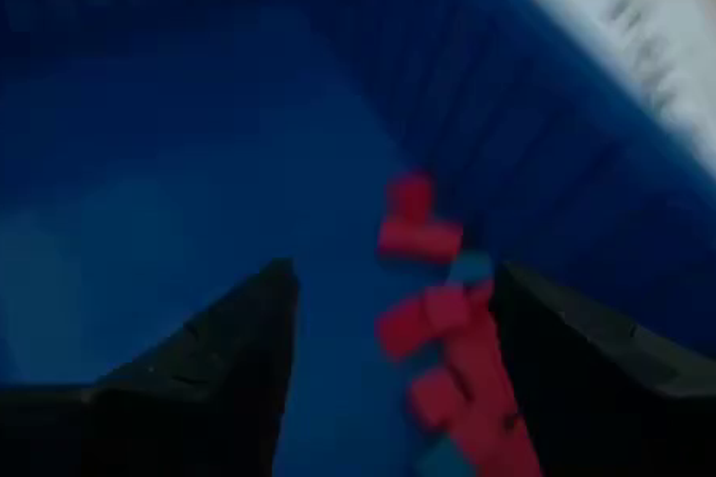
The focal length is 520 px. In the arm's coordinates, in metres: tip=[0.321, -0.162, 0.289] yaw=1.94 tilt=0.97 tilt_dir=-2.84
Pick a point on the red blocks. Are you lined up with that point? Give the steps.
Red blocks: pixel (439, 326)
Going straight down, the gripper lands at: (310, 460)
Offset right in the image ≈ 0.087 m
Offset up in the image ≈ 0.083 m
Image right, in the arm's axes = (cos(yaw), sin(yaw)) = (cos(1.94), sin(1.94)) = (-0.361, 0.933)
Image up, in the arm's axes = (-sin(yaw), cos(yaw)) = (-0.933, -0.361)
Move = offset right * image right + offset up * image up = 0.087 * (-0.361, 0.933) + 0.083 * (-0.933, -0.361) = (-0.109, 0.051) m
Goal = tip + move = (0.321, -0.162) + (-0.109, 0.051) = (0.212, -0.111) m
Length of the move = sqrt((-0.109)^2 + 0.051^2) = 0.120 m
Lined up (within 0.02 m)? 0.120 >= 0.02, so no
